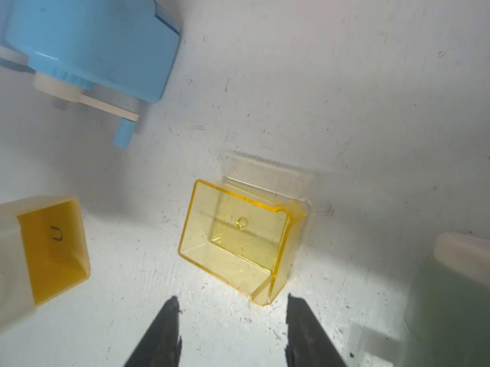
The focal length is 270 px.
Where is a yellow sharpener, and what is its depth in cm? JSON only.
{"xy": [243, 228], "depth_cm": 16.7}
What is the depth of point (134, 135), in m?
0.210
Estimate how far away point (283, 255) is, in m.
0.154
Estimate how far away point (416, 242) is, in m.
0.132
